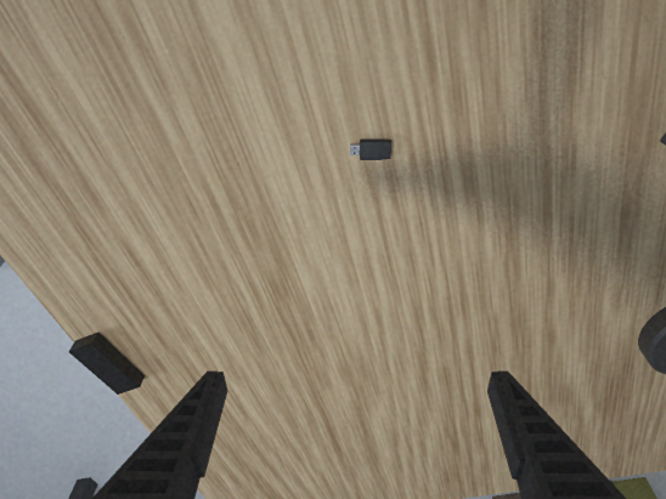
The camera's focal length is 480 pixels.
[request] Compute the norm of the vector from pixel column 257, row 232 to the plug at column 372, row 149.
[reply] The distance is about 4.5 inches.
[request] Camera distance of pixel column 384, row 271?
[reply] Its depth is about 15.8 inches.
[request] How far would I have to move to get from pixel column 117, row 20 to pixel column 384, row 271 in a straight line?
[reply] I get 10.2 inches.
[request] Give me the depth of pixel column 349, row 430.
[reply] Its depth is about 20.9 inches.
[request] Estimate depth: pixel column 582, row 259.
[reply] I'd say 15.5 inches.
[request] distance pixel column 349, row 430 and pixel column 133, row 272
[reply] approx 11.5 inches
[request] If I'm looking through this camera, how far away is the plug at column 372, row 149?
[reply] 13.1 inches from the camera.
